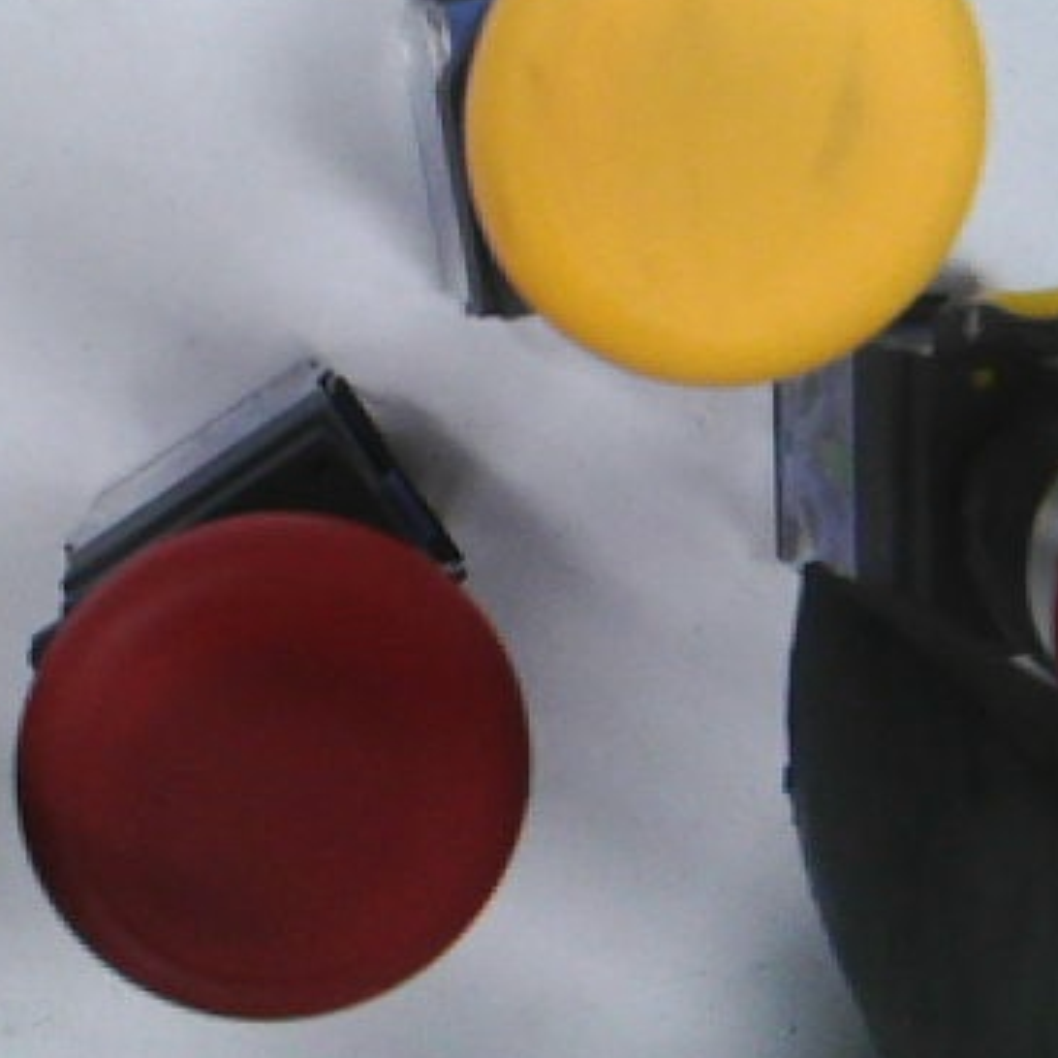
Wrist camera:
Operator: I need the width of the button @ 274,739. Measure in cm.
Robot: Approximately 3.8 cm
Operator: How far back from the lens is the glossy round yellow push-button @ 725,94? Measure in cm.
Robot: Approximately 10.2 cm
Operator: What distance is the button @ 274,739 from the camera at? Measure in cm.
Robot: Approximately 10.5 cm
